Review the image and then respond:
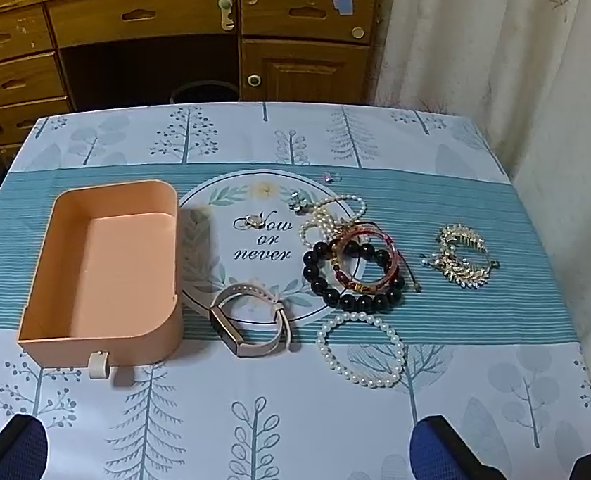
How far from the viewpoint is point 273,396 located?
0.325m

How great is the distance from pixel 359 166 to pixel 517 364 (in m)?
0.286

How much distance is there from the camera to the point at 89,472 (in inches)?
10.43

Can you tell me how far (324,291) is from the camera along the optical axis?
0.386m

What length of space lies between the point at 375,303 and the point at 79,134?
0.445 m

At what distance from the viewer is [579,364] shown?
1.199 ft

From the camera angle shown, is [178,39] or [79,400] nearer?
[79,400]

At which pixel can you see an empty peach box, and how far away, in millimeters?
(105, 277), 382 millimeters

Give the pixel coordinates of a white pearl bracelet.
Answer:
[361, 349]

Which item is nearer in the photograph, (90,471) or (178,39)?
(90,471)

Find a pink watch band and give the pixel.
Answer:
(250, 321)

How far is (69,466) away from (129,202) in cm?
26.4

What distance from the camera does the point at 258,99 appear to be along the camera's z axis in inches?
45.53

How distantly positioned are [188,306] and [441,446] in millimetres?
307

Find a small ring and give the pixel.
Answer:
[253, 223]

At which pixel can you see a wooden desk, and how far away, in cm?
[169,23], 97.0 cm

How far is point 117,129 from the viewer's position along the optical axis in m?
0.540

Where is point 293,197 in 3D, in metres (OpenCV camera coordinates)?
(-0.002, -0.046, 0.470)

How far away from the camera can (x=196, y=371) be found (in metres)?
0.332

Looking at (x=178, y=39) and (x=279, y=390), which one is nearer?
(x=279, y=390)

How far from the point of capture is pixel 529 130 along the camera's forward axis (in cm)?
52.8

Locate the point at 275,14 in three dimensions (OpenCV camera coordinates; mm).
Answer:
(-29, -561, 974)

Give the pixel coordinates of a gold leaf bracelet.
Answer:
(461, 255)
